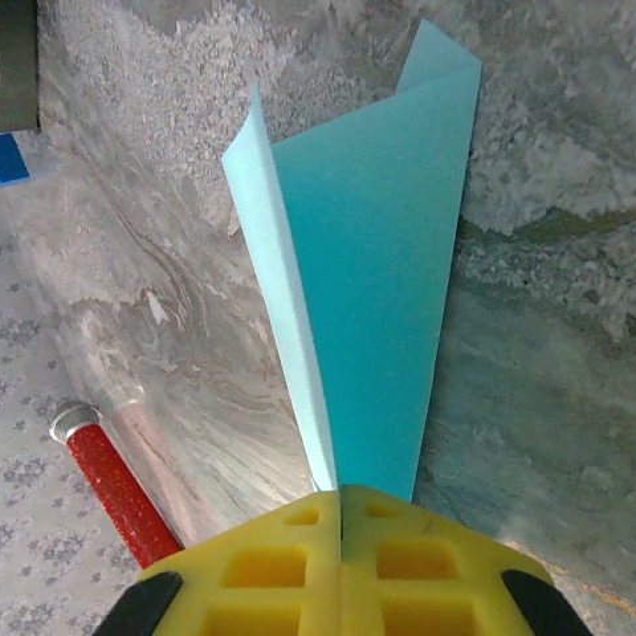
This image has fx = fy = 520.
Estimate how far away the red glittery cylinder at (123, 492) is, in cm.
49.5
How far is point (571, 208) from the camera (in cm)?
7.4
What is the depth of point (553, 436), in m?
0.09
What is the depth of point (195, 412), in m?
0.27
